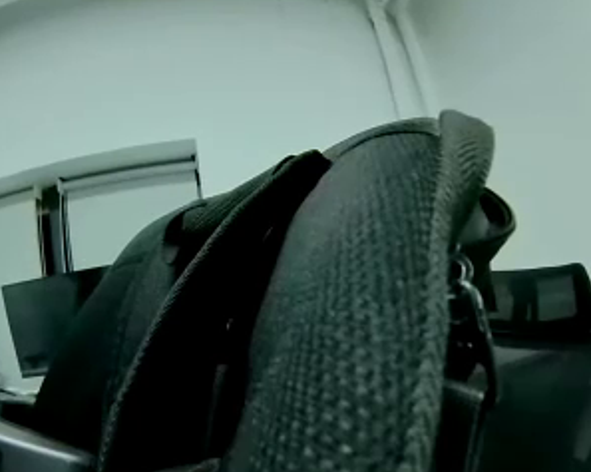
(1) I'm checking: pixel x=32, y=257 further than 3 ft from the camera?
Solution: Yes.
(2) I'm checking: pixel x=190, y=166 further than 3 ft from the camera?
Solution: Yes.
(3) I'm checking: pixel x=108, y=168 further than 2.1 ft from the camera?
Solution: Yes.
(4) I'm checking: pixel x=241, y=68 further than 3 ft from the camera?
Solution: Yes.
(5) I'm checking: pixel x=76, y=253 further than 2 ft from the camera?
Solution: Yes.
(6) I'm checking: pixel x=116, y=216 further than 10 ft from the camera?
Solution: No.
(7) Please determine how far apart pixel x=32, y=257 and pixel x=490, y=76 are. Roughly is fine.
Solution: 9 ft.
